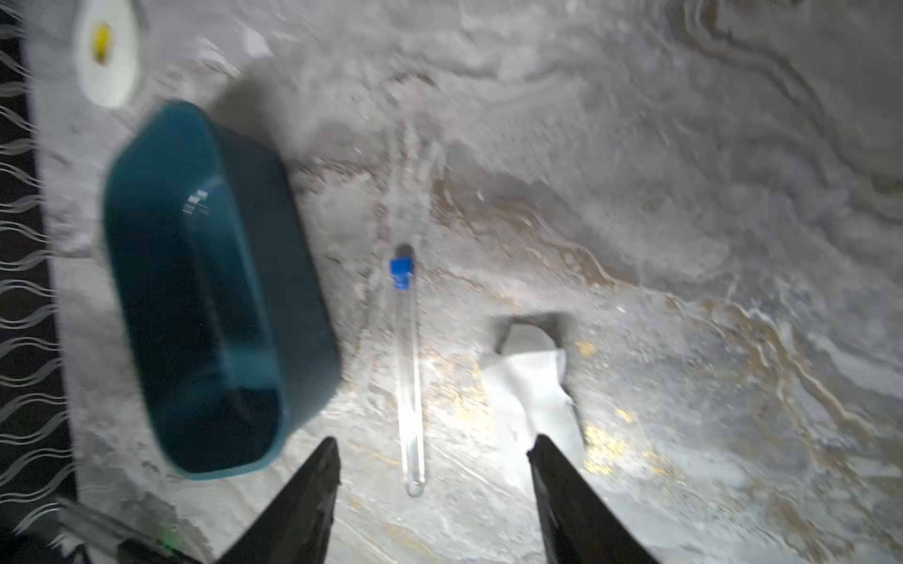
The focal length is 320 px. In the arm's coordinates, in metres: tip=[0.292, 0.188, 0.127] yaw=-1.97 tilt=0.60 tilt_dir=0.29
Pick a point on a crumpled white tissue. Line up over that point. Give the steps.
Crumpled white tissue: at (530, 389)
Where the gripper would land: (506, 366)
Error right in the picture ≈ 0.013 m
Error up in the picture ≈ -0.011 m
Picture right, in the arm's axes = (cos(yaw), sin(yaw)) = (cos(-1.97), sin(-1.97)) = (-0.389, -0.921)
Picture up, in the arm's axes = (-sin(yaw), cos(yaw)) = (0.921, -0.389)
Move = error right × picture right + error up × picture up = 0.013 × (-0.389, -0.921) + (-0.011) × (0.921, -0.389) = (-0.015, -0.008) m
Goal = tip + move = (0.292, 0.188) + (-0.015, -0.008) = (0.277, 0.180) m
Distance to move = √((-0.015)² + (-0.008)²) = 0.017 m
Lined up to begin with (within 0.02 m)? 0.017 < 0.02, so yes
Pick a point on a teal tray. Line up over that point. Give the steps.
Teal tray: at (146, 219)
Where the gripper would land: (506, 366)
Error right in the picture ≈ -0.314 m
Error up in the picture ≈ 0.092 m
Picture right, in the arm's axes = (cos(yaw), sin(yaw)) = (cos(-1.97), sin(-1.97)) = (-0.389, -0.921)
Picture up, in the arm's axes = (-sin(yaw), cos(yaw)) = (0.921, -0.389)
Move = error right × picture right + error up × picture up = -0.314 × (-0.389, -0.921) + 0.092 × (0.921, -0.389) = (0.207, 0.253) m
Goal = tip + move = (0.292, 0.188) + (0.207, 0.253) = (0.499, 0.441) m
Distance to move = √(0.207² + 0.253²) = 0.327 m
Lined up to begin with (within 0.02 m)? 0.327 ≥ 0.02, so no
